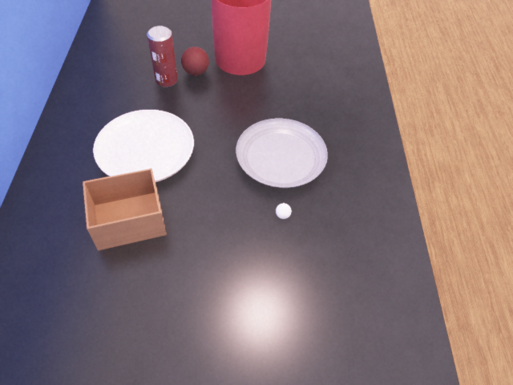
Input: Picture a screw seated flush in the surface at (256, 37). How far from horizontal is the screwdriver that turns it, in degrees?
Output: about 1°
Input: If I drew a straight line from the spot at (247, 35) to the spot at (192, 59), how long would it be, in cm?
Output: about 13.9 cm
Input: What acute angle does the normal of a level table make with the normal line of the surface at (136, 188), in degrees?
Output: about 90°
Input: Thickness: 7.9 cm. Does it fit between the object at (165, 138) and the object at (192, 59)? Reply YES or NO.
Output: YES
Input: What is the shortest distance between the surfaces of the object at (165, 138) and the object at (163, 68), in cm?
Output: about 9.9 cm
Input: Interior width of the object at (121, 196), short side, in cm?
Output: about 9.6 cm
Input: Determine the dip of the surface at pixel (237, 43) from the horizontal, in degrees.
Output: about 89°
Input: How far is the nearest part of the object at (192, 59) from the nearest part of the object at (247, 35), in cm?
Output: about 2.5 cm
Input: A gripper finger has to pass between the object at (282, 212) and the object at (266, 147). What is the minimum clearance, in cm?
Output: about 3.6 cm
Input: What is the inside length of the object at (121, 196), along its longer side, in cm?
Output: about 11.7 cm
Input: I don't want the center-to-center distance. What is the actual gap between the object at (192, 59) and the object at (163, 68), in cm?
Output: about 1.6 cm
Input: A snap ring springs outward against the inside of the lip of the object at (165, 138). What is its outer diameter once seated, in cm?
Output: about 19.8 cm
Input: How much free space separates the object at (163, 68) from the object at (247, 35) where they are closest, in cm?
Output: about 10.5 cm
